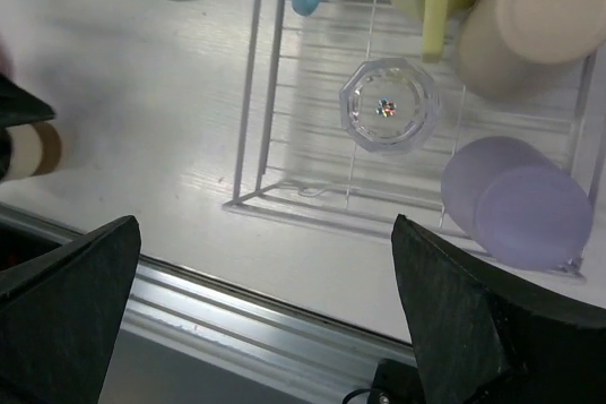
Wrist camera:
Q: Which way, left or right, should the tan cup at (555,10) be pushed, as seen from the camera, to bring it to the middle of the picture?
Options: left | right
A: left
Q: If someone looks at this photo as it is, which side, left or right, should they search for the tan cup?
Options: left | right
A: right
